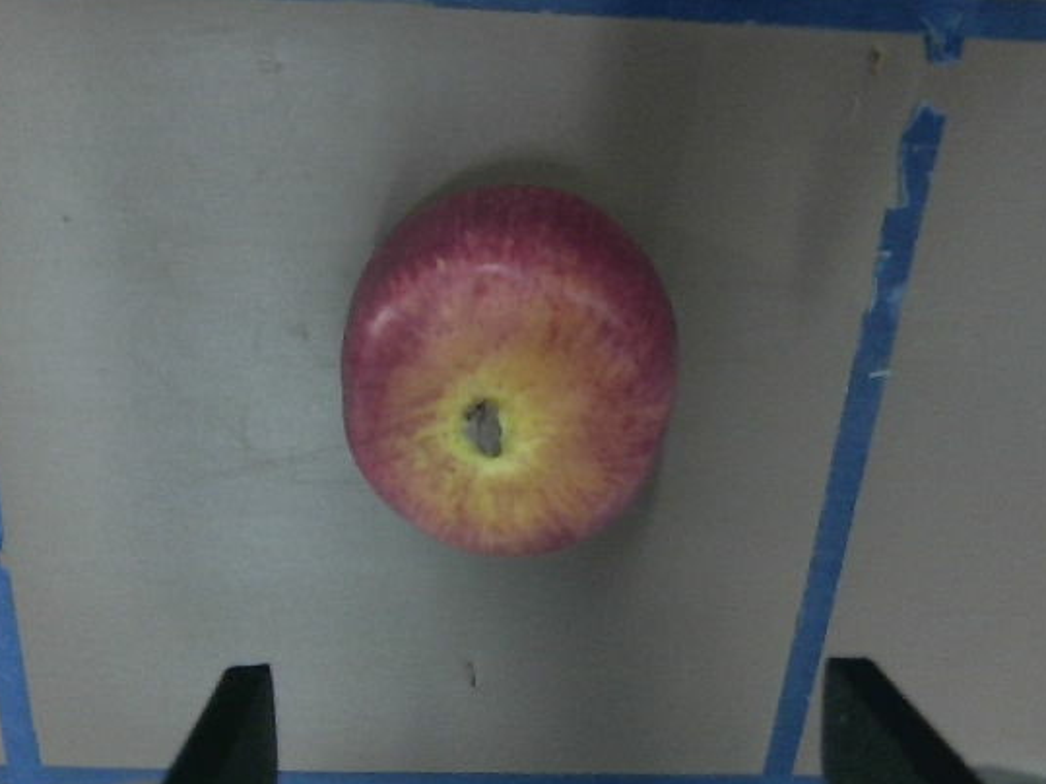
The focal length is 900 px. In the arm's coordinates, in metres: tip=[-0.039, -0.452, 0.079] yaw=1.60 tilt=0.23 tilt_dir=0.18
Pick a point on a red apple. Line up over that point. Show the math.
Red apple: at (509, 344)
Going straight down, the gripper lands at: (507, 456)
Error right in the picture ≈ -0.003 m
Error up in the picture ≈ 0.053 m
Picture right, in the arm's axes = (cos(yaw), sin(yaw)) = (cos(1.60), sin(1.60)) = (-0.029, 1.000)
Picture up, in the arm's axes = (-sin(yaw), cos(yaw)) = (-1.000, -0.029)
Move = error right * picture right + error up * picture up = -0.003 * (-0.029, 1.000) + 0.053 * (-1.000, -0.029) = (-0.053, -0.005) m
Goal = tip + move = (-0.039, -0.452) + (-0.053, -0.005) = (-0.092, -0.457) m
Length of the move = sqrt((-0.053)^2 + (-0.005)^2) = 0.053 m
Lined up already (within 0.02 m)? 0.053 >= 0.02, so no
